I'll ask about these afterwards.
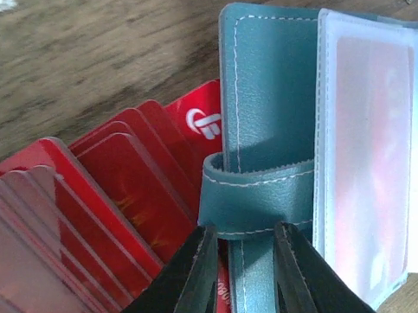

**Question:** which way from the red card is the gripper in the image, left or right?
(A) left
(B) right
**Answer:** B

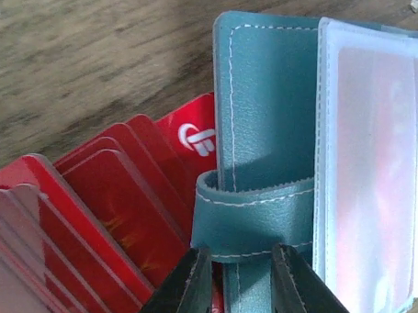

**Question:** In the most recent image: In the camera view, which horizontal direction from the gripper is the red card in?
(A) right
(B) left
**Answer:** B

